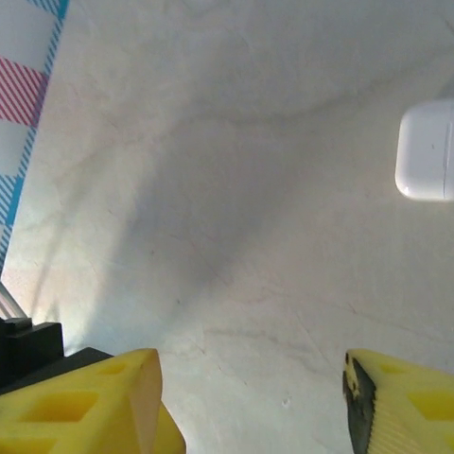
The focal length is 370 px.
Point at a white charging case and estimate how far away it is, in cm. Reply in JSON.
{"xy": [441, 131], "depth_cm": 21.2}
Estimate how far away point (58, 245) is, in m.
0.498
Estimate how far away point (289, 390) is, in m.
0.284
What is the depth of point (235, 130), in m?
0.330
